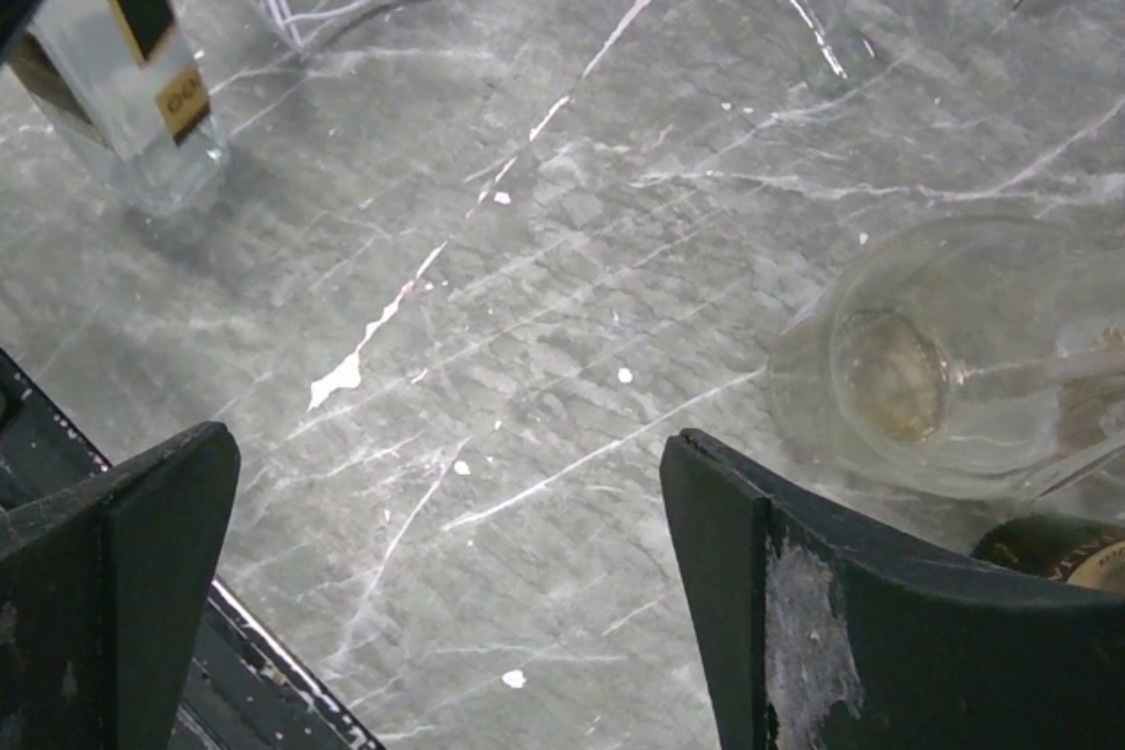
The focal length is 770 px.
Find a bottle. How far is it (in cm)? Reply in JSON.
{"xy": [105, 66], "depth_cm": 31.9}
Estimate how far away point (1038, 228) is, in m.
0.35
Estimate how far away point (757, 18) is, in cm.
39.0
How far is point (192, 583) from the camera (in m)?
0.13
